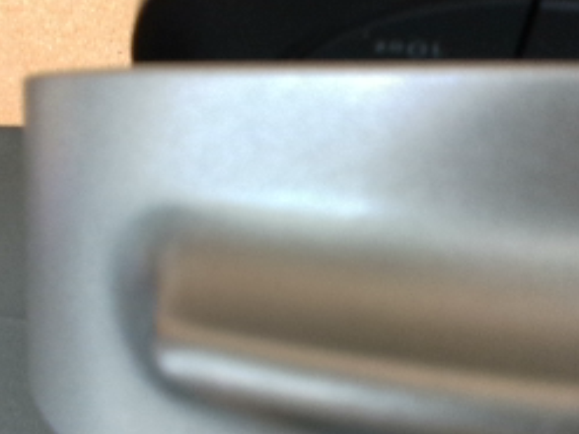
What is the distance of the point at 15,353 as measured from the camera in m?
0.448

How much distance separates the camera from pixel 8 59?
556 mm

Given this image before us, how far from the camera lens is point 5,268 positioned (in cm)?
49.8

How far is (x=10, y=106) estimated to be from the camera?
593 mm

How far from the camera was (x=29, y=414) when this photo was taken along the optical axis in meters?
0.420

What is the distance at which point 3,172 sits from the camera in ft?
1.872

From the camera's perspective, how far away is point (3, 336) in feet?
1.499

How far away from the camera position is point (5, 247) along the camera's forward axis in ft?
1.678

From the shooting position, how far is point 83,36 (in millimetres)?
528
